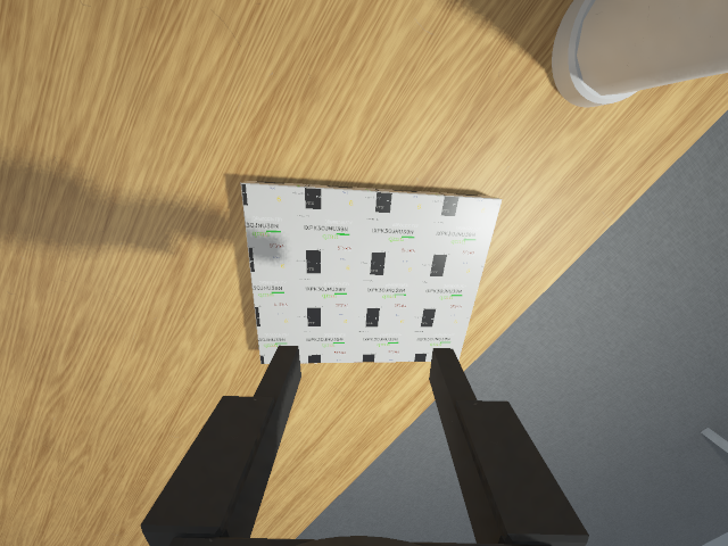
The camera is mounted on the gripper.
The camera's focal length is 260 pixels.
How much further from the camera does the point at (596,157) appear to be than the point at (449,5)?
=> 0.057m.
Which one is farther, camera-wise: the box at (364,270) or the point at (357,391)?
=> The point at (357,391).
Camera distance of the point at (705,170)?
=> 0.975m.
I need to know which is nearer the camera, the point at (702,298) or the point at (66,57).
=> The point at (66,57).
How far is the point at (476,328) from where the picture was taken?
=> 0.327m.
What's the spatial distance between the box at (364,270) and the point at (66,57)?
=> 0.273m.
